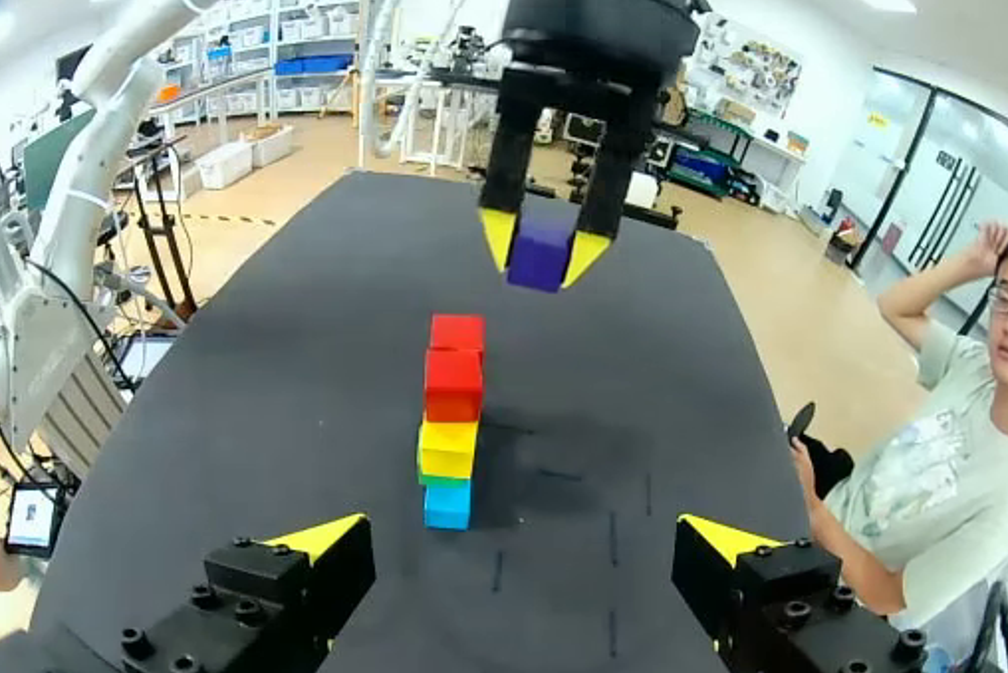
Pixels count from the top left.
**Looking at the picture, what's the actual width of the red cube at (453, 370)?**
From the image, the width of the red cube at (453, 370) is estimated at 2.9 cm.

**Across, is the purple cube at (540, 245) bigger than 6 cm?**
No

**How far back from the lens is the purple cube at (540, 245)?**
The purple cube at (540, 245) sits 22.2 cm from the camera.

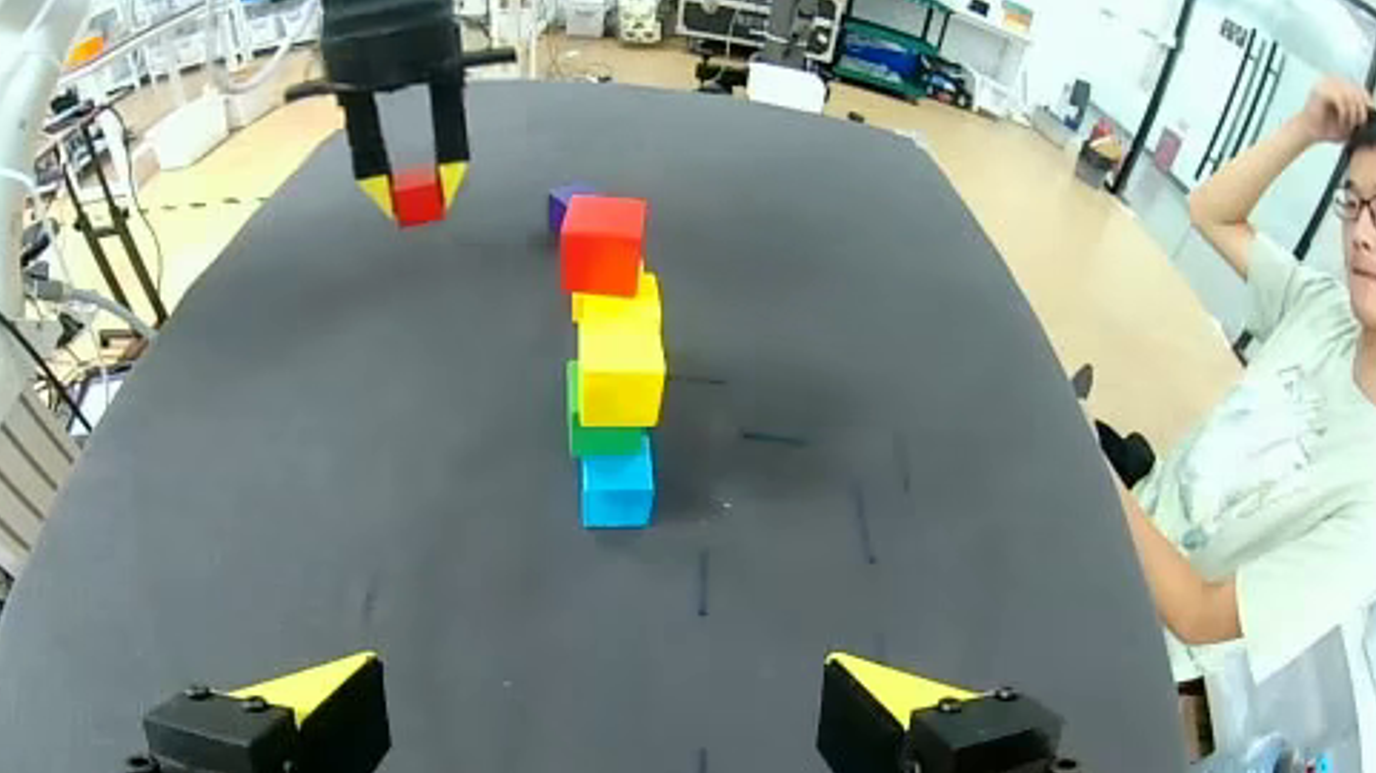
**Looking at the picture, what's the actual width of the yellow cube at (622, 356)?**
From the image, the width of the yellow cube at (622, 356) is estimated at 3.0 cm.

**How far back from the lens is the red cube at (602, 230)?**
The red cube at (602, 230) sits 21.6 cm from the camera.

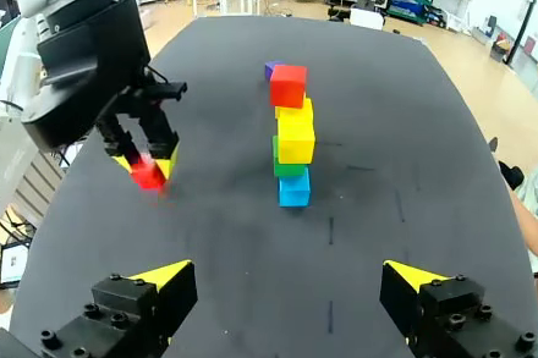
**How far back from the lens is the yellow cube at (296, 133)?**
The yellow cube at (296, 133) sits 21.6 cm from the camera.

